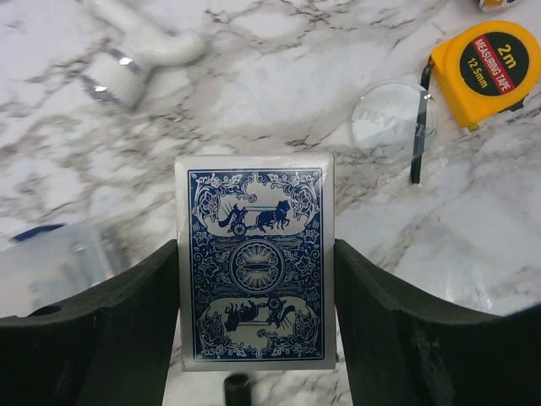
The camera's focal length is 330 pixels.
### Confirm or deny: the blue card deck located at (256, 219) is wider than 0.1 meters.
No.

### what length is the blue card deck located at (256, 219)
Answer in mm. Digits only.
86

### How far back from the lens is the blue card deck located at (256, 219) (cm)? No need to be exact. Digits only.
13

